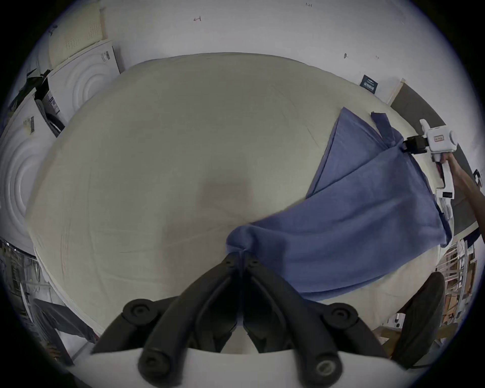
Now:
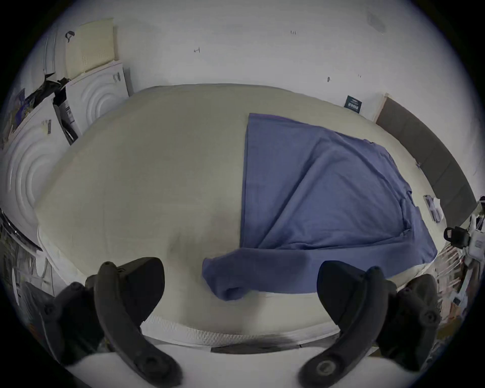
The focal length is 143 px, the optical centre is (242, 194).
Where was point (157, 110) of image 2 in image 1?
[153, 82]
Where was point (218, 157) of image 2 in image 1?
[250, 140]
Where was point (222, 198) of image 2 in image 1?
[270, 211]
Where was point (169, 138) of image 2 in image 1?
[171, 112]
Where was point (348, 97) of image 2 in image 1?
[365, 76]
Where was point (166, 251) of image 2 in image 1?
hidden
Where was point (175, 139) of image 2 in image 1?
[180, 113]
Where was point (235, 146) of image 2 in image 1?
[270, 124]
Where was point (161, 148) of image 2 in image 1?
[160, 128]
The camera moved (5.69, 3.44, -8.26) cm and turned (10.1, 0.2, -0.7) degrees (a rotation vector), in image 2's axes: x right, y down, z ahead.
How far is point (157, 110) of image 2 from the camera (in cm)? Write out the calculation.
Same point in image 1: (153, 82)
Lens distortion: too large to triangulate
Estimated depth: about 42.9 cm
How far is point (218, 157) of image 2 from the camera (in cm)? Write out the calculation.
Same point in image 1: (250, 140)
Lens distortion: small
Corrected for the turn = (250, 140) rotated by (-10.1, -0.2, 0.7) degrees = (250, 167)
Parallax in x = 250 - 218 = 32 px
Pixels from centre = 250 - 242 = 8 px
Depth = (focal length * move right - pixels from centre * move ahead) / parallax = (143 * 5.69 - 8 * (-8.26)) / 32 = (813.67 - (-66.08)) / 32 = 879.75 / 32 = 27.5 cm
